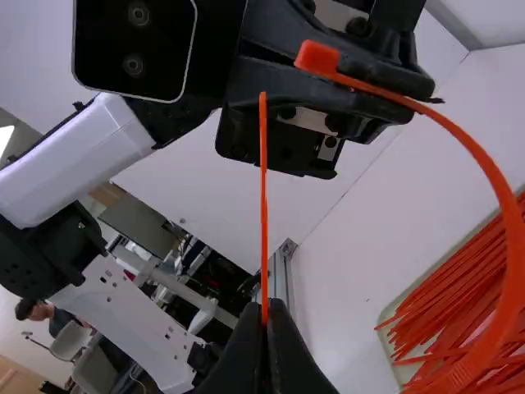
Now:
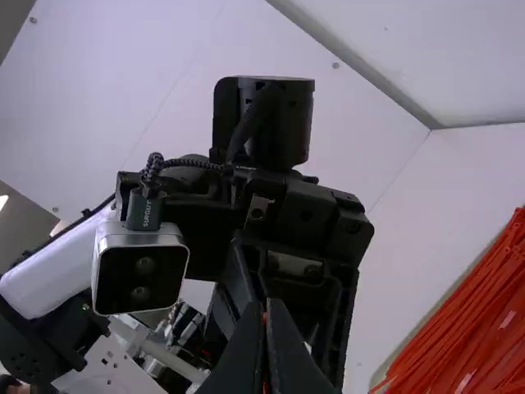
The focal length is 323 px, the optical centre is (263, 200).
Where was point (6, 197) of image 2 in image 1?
[11, 128]
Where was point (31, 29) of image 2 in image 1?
out of view
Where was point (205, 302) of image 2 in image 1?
[211, 234]
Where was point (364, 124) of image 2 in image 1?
hidden
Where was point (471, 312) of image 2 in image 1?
[501, 251]
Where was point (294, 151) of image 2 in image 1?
moved
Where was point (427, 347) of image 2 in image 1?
[445, 286]
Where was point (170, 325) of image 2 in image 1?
[179, 257]
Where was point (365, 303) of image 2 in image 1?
[377, 239]
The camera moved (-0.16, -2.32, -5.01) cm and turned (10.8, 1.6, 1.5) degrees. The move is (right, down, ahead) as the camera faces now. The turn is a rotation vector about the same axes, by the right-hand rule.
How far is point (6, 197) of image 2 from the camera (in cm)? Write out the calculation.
In image 1: (11, 128)
Lens distortion: small
Without the rotation = (11, 128) rotated by (-10.8, -1.6, -1.5) degrees = (1, 196)
Parallax in x = 1 − 6 = -5 px, too small to triangulate
Estimated depth ≈ 288.7 cm
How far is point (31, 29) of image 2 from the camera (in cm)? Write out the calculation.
In image 1: out of view, so can't triangulate
Estimated depth ≈ 80.8 cm
